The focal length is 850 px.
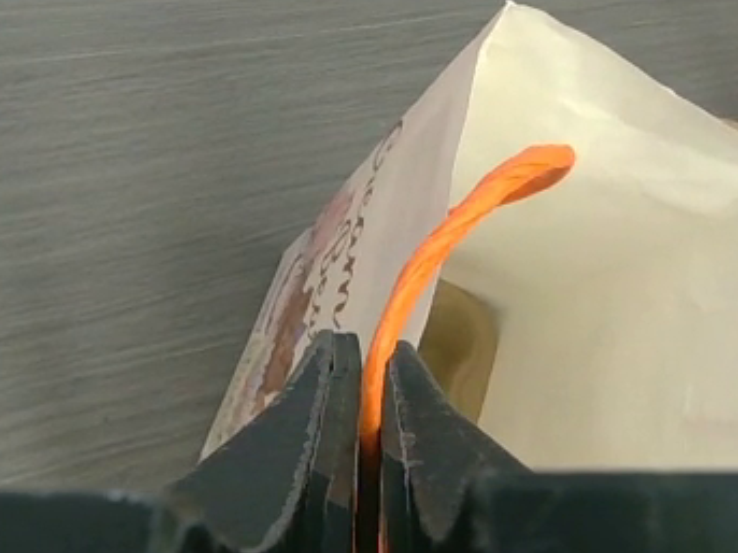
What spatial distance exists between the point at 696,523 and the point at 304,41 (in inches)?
19.72

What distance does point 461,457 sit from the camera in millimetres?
90

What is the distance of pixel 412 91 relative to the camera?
526 millimetres

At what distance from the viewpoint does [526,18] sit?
224 millimetres

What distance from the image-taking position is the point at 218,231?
463 mm

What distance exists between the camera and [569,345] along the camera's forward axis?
318 millimetres

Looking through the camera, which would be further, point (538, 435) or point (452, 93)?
point (538, 435)

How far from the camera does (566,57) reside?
0.769ft

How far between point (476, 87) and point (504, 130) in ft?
0.058

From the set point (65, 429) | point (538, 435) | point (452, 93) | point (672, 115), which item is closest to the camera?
point (452, 93)

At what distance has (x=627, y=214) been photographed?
0.281 meters

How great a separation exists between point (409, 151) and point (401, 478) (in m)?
0.163

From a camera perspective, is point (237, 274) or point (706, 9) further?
point (706, 9)

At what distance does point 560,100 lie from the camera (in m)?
0.244

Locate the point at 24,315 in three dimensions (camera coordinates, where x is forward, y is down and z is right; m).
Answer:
(0.420, 0.019, -0.170)

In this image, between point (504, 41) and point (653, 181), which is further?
point (653, 181)

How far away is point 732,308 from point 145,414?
11.31 inches

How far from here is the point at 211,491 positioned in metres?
0.080

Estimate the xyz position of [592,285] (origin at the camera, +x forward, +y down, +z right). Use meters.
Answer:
(0.313, 0.003, 0.083)

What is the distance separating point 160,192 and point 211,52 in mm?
91

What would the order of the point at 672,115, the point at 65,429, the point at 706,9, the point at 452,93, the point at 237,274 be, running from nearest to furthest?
the point at 452,93 < the point at 672,115 < the point at 65,429 < the point at 237,274 < the point at 706,9

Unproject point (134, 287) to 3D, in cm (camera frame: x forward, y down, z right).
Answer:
(44.2, 0.5, -12.2)

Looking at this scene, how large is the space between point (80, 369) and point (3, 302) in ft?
0.164
